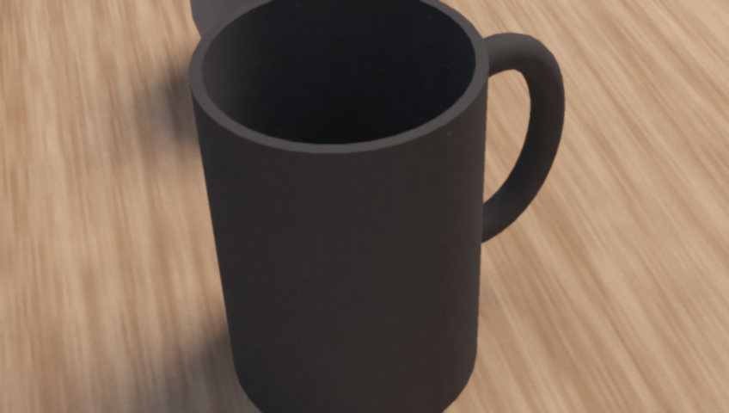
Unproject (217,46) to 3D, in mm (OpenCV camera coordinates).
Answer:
(-36, -39, 295)

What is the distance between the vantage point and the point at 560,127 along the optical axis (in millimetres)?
339

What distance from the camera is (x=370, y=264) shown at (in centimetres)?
28.0

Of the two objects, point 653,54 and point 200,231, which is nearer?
point 200,231

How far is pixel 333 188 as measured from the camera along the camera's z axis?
26.4 centimetres

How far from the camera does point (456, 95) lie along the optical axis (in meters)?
0.309

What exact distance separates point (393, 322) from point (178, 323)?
3.51 inches

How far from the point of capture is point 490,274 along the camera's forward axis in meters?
0.369

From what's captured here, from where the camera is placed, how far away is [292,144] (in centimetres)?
26.0

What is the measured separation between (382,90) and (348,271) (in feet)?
0.219

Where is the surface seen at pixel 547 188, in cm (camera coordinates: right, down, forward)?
(6.1, -0.6, 39.9)

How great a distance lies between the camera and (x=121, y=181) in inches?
16.09

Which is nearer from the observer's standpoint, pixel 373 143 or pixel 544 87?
pixel 373 143

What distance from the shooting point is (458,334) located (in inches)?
12.43

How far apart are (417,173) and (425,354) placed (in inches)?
2.41

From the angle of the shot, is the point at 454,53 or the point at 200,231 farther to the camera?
the point at 200,231
